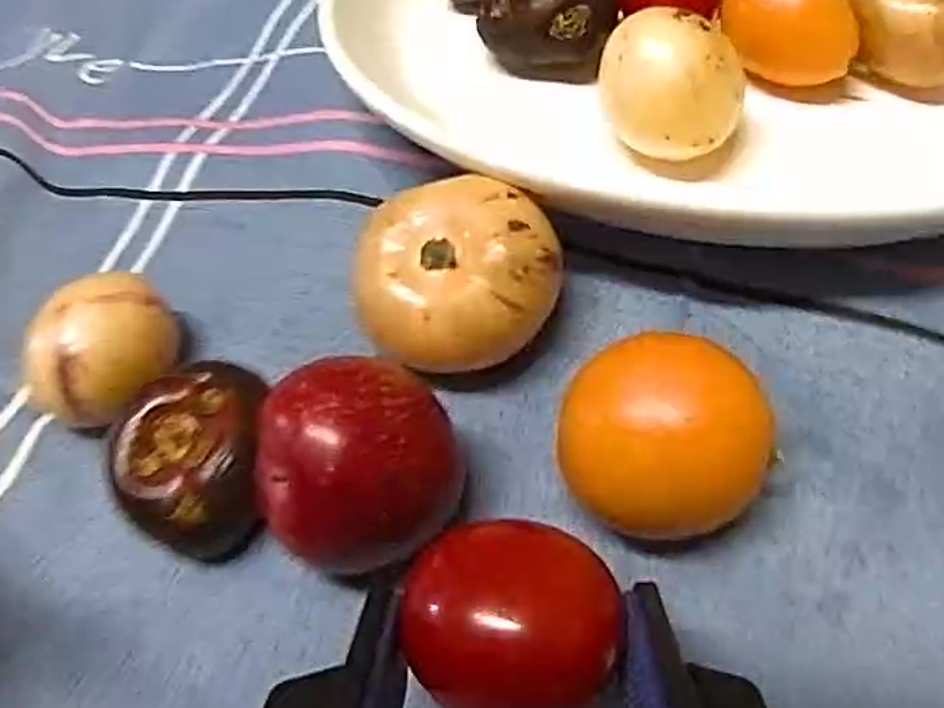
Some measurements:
1. Before I pick it up, is the orange near 664,433 wider than 2 cm? True or false?
True
2. distance the orange near 664,433 and the red tomato near 510,623
Reply in plain English.
Close to 4 cm.
3. How far from the camera would you say the red tomato near 510,623 is? Reply in plain English.
That's 11 cm.
